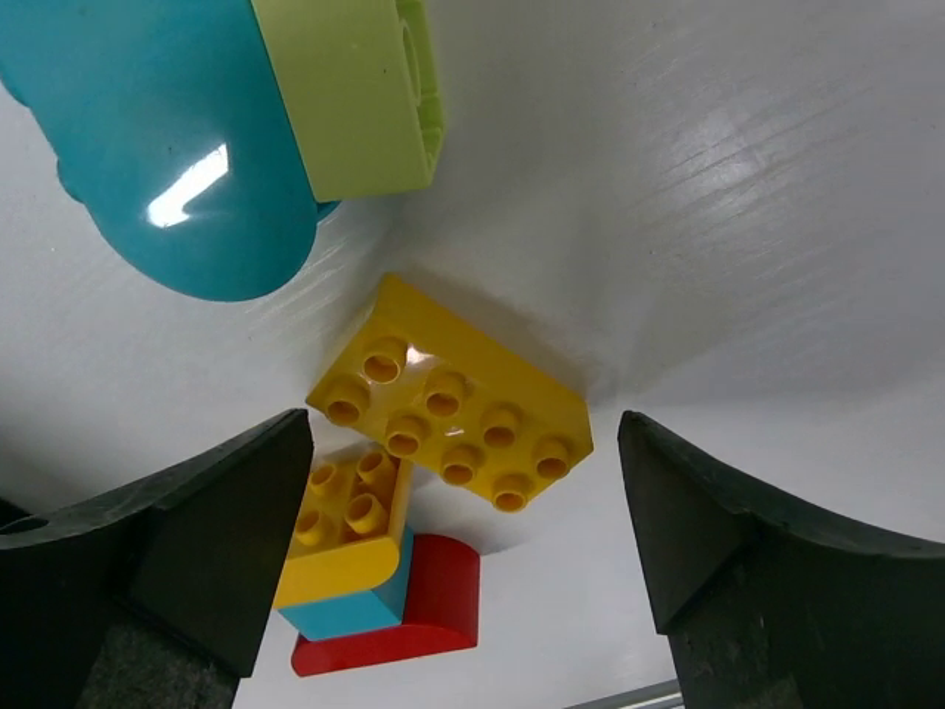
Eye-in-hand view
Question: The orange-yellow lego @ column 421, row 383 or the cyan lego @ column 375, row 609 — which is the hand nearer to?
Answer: the orange-yellow lego

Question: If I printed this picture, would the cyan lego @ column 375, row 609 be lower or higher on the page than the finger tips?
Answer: lower

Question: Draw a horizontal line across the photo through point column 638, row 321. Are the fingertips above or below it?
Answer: below

